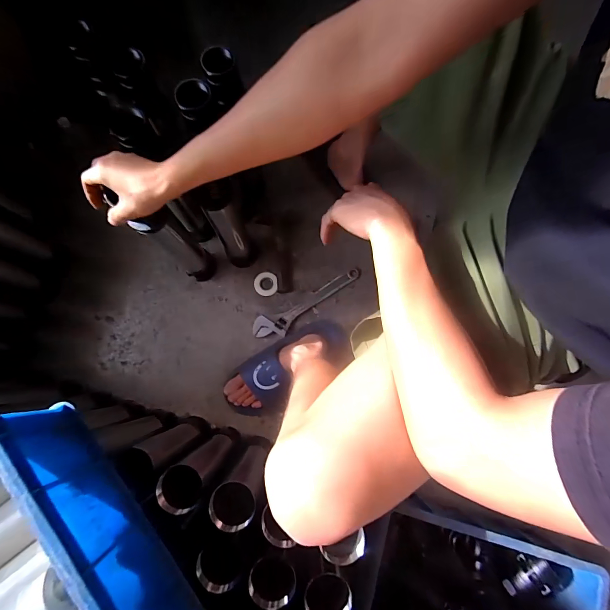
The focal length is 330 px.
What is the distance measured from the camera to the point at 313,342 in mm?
720

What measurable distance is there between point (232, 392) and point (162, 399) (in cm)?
17.4

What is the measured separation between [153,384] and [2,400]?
263mm

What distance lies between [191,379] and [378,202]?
598mm

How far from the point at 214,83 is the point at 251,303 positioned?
1.471ft

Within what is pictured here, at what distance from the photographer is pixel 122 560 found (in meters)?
0.38

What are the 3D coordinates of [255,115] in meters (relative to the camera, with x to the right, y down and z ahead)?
(-0.051, -0.196, 0.343)

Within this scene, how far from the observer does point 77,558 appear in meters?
0.32

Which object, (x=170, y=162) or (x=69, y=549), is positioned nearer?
(x=69, y=549)

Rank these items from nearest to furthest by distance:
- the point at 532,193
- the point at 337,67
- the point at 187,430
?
1. the point at 337,67
2. the point at 532,193
3. the point at 187,430

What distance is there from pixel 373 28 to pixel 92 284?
2.677 ft

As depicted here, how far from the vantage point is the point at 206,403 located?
30.18 inches

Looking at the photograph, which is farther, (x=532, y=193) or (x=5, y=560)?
(x=5, y=560)

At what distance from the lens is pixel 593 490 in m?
0.17

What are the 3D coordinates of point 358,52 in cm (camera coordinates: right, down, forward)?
(4.7, -22.0, 29.0)

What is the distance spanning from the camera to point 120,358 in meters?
0.78

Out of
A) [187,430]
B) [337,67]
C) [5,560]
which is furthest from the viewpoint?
[187,430]

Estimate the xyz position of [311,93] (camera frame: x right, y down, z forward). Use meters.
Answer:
(0.006, -0.202, 0.316)

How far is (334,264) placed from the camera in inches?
32.66

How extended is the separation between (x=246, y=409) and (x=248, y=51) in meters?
1.45

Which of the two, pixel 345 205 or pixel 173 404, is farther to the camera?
pixel 173 404

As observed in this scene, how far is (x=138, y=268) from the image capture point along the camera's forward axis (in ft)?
2.71

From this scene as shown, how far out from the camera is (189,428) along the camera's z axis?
2.271 ft
